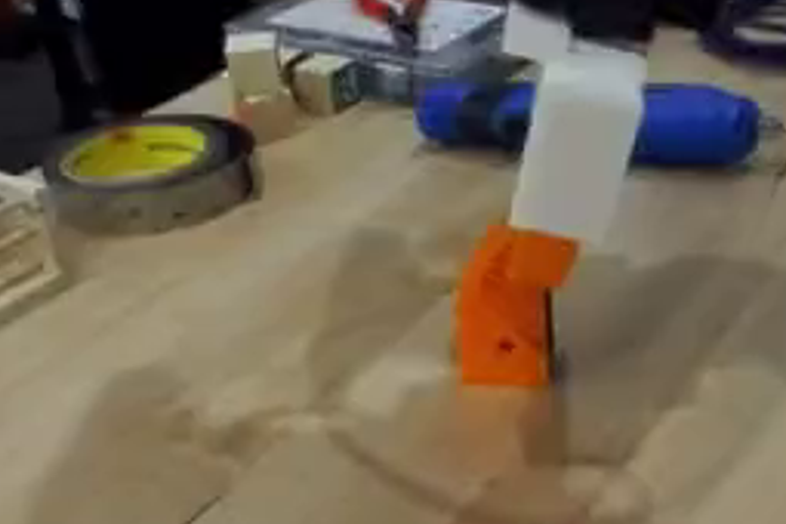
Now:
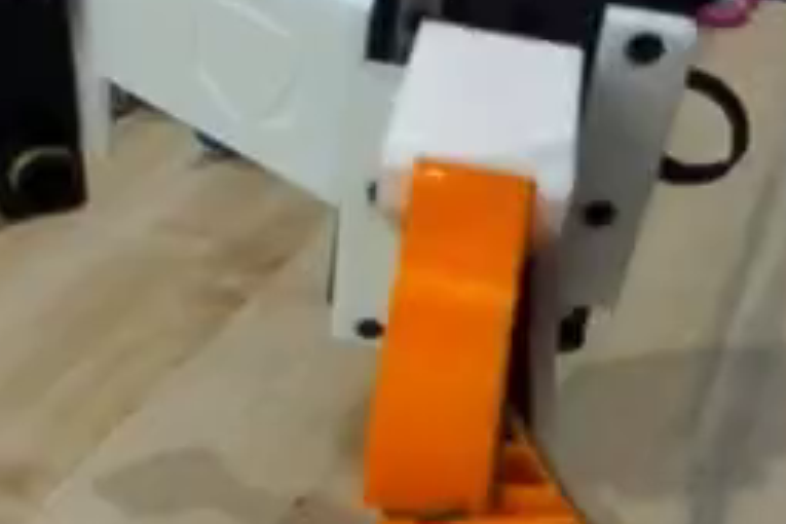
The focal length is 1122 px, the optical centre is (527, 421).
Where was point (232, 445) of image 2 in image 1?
[431, 423]
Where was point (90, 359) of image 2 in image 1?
[307, 332]
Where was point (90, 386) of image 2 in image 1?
[306, 358]
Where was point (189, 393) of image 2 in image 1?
[394, 371]
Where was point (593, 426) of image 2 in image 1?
[784, 434]
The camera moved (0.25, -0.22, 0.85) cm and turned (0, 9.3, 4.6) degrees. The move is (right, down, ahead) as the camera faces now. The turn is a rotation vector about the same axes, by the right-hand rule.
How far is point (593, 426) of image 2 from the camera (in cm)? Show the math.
Same point in image 1: (784, 434)
Lens distortion: small
Corrected for the turn = (784, 434) rotated by (0, -9.3, -4.6) degrees = (598, 421)
Parallax in x = 598 - 593 = 5 px, too small to triangulate
Depth ~ 46.5 cm
